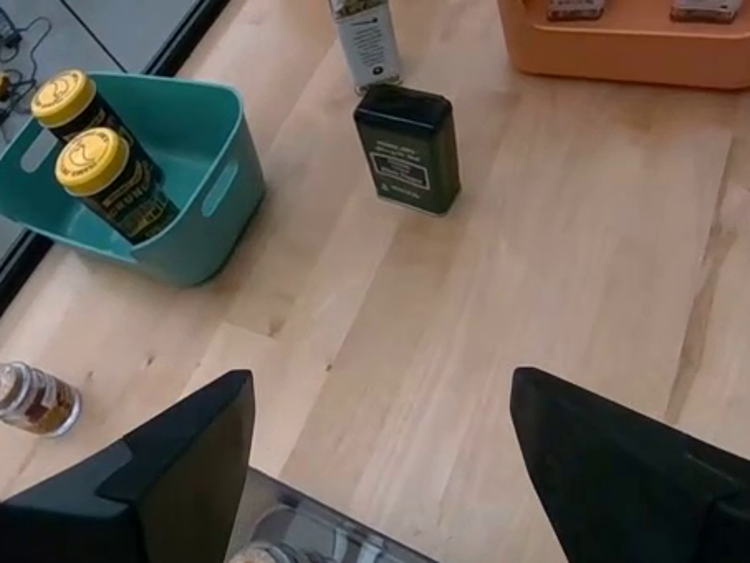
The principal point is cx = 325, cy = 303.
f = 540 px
Question: If the gripper's fingertips are the origin and the axes are the camera's (x right, y down, z forward), what are the small jar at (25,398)'s coordinates in mm?
Answer: [-209, 44, 244]

